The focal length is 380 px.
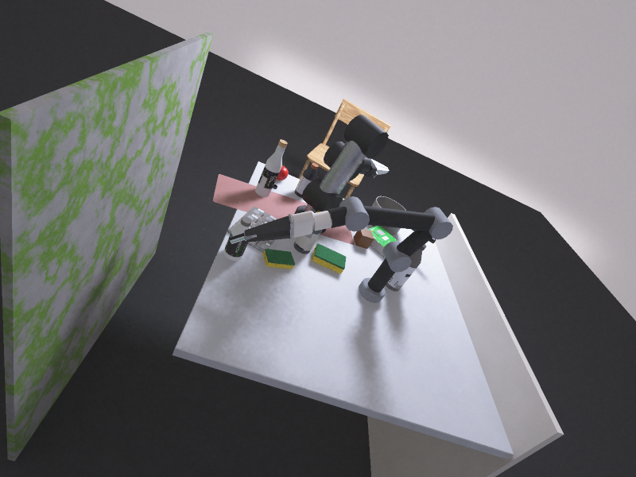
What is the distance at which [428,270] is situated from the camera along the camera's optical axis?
1606 millimetres

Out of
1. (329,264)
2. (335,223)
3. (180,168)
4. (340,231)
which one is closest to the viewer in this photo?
(335,223)

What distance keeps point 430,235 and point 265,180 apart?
25.68 inches

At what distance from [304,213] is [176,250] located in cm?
137.3

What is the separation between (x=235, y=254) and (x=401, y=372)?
1.932ft

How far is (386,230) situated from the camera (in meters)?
1.68

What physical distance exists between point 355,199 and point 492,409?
745mm

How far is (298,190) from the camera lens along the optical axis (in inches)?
62.96

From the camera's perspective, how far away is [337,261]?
130.6cm

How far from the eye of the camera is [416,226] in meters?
1.10

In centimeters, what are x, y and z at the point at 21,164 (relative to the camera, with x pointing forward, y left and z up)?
(61.3, 48.0, 12.1)

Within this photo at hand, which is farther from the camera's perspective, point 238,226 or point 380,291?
point 380,291

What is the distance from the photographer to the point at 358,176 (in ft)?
9.45

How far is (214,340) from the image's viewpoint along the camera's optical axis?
0.89 m

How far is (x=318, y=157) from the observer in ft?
9.29

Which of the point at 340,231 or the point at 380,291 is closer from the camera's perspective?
the point at 380,291

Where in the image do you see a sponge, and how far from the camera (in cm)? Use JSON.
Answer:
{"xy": [329, 258], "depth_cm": 130.0}

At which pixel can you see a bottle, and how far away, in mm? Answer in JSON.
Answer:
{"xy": [238, 248], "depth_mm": 1104}

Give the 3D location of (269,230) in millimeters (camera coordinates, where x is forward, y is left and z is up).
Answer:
(986, 128, 22)

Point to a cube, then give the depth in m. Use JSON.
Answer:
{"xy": [363, 238], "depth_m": 1.487}
